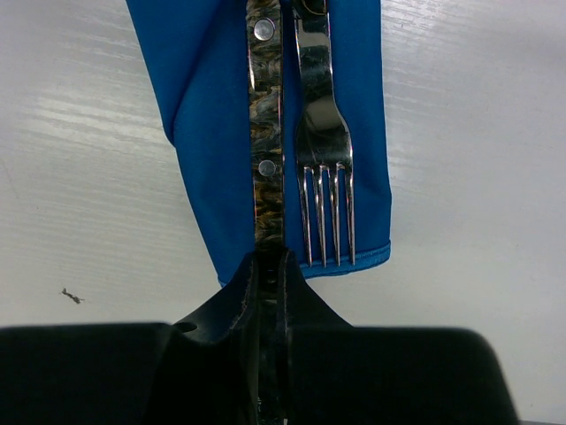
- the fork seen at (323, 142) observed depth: 14.0 centimeters
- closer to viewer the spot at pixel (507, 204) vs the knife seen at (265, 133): The knife seen at (265, 133)
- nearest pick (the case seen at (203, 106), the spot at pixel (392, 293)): The case seen at (203, 106)
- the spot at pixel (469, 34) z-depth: 13.8 centimeters
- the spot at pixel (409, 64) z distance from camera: 14.2 centimeters
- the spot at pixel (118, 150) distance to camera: 15.4 centimeters
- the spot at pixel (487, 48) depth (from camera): 14.0 centimeters
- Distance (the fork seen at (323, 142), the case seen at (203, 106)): 4.8 centimeters
